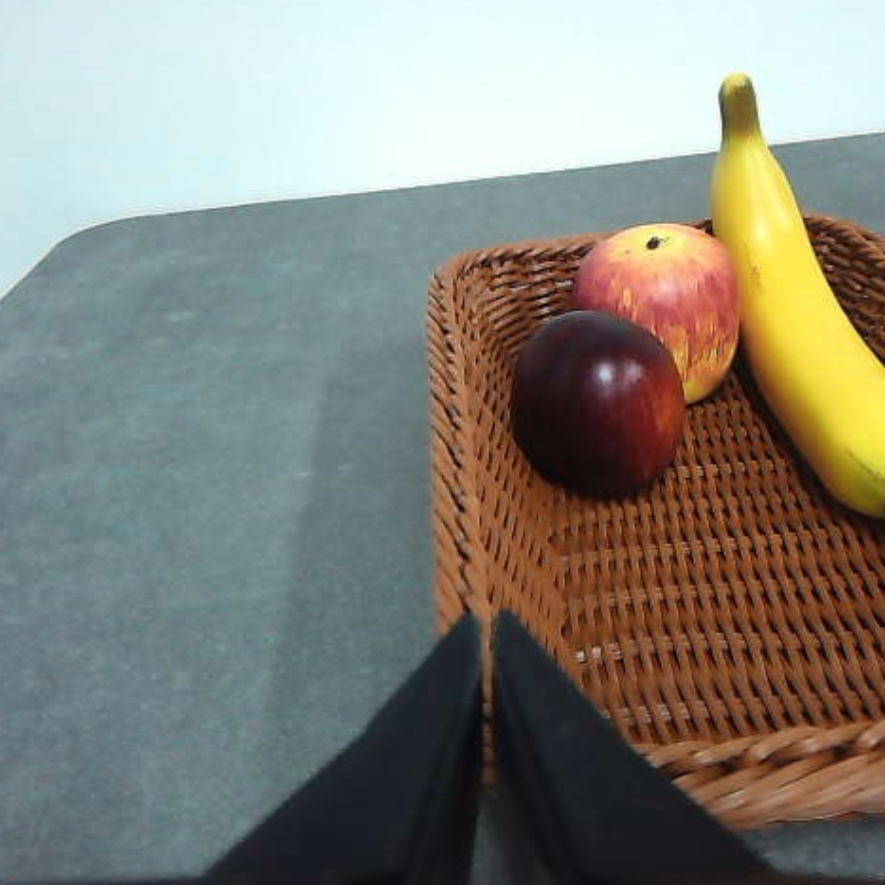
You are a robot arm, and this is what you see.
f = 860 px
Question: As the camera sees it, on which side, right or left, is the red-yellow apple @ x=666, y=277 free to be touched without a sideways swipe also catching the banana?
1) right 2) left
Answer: 2) left

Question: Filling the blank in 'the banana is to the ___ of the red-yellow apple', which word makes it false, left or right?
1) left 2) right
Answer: 1) left

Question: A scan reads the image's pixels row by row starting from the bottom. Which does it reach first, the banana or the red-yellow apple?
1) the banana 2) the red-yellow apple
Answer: 1) the banana

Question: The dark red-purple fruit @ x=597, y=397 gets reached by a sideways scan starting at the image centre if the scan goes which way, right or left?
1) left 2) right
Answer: 2) right

